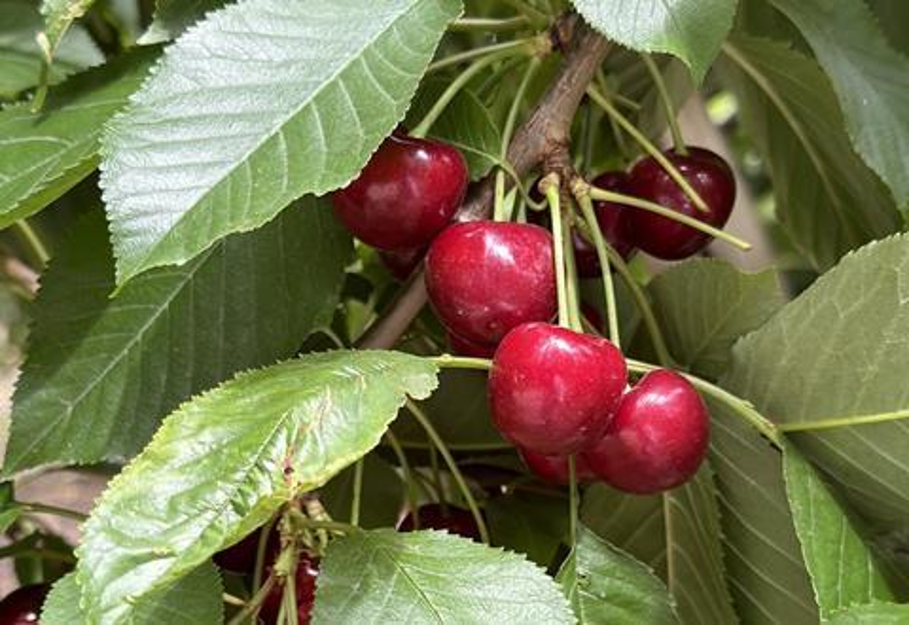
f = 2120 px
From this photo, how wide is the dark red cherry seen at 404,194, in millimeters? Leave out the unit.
24
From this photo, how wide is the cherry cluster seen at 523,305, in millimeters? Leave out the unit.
57
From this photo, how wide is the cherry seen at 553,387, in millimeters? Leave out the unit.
24
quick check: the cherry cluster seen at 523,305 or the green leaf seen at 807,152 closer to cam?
cherry cluster
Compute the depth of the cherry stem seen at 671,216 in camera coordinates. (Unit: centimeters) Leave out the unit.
41.4
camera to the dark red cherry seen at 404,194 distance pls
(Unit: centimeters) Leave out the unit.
38.4
